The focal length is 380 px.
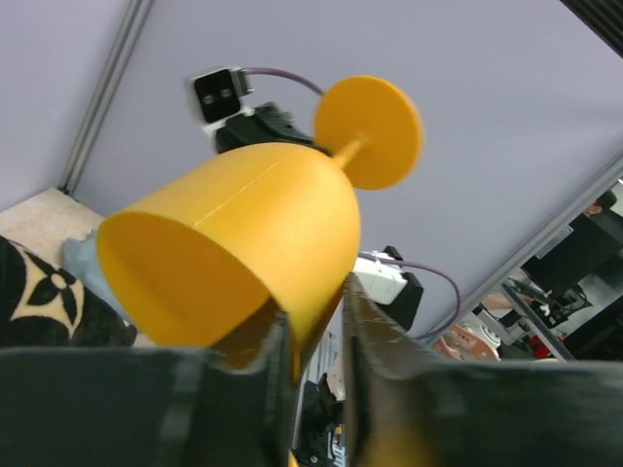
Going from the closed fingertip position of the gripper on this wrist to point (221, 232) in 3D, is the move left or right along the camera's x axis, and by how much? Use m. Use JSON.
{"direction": "left", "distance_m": 0.027}

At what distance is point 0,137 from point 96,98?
0.798ft

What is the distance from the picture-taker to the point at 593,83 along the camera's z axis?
2.586 ft

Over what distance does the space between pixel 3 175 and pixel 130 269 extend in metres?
0.797

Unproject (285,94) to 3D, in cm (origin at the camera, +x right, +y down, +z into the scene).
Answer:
(-6.8, -30.7, 83.7)

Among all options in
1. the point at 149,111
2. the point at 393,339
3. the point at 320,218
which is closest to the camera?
the point at 393,339

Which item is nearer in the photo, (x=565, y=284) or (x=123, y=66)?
(x=123, y=66)

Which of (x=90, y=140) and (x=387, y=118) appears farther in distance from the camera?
(x=90, y=140)

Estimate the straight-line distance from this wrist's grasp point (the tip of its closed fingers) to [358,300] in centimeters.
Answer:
3.8

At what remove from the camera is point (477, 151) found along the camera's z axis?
0.864m

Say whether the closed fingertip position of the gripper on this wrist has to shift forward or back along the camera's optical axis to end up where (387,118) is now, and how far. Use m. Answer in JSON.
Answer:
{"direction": "forward", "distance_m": 0.068}

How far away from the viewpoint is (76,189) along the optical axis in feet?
3.187

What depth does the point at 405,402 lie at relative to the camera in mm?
38

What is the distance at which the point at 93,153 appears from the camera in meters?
0.928

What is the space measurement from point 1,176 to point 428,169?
88.2 cm

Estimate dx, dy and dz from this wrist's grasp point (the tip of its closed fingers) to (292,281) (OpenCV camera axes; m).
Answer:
(-0.008, -0.005, -0.037)

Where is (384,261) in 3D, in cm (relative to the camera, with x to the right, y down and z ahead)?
(9.8, 3.9, 55.1)

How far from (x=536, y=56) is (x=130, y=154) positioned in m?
0.935

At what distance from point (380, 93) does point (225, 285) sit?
0.138m

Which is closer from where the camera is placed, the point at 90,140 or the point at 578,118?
the point at 578,118

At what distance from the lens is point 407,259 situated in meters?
0.994

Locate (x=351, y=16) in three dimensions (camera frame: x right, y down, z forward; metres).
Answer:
(0.072, -0.442, 0.765)

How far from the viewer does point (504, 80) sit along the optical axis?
2.610 feet

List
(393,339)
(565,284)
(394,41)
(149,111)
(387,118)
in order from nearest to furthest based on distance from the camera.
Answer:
(393,339) < (387,118) < (394,41) < (149,111) < (565,284)

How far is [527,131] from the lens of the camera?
838 millimetres

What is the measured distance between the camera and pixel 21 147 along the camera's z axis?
725 millimetres

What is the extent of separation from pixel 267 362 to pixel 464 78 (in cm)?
87.4
